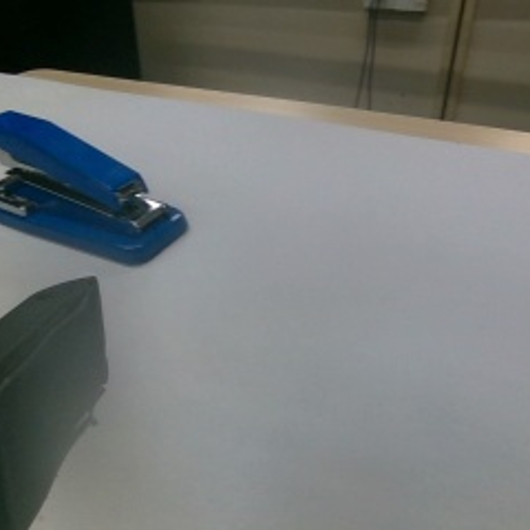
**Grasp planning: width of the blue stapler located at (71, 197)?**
5.8 cm

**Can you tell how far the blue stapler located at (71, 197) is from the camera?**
27.5 cm

